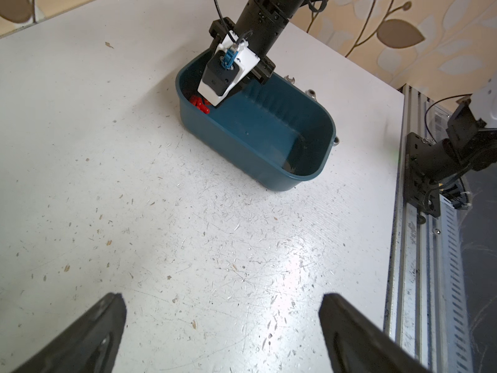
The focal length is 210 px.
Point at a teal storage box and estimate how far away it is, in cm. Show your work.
Pixel: (271, 128)
Opposite edges: (224, 157), (281, 77)
Size in pixels = sqrt((281 - 224)**2 + (157 - 77)**2) = 98 px
Real size ~ 16.8 cm
Distance from the camera = focal length * real size / size in pixels = 210 * 16.8 / 98 = 36.0 cm
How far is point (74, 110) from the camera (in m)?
0.306
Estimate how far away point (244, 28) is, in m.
0.285
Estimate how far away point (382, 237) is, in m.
0.348
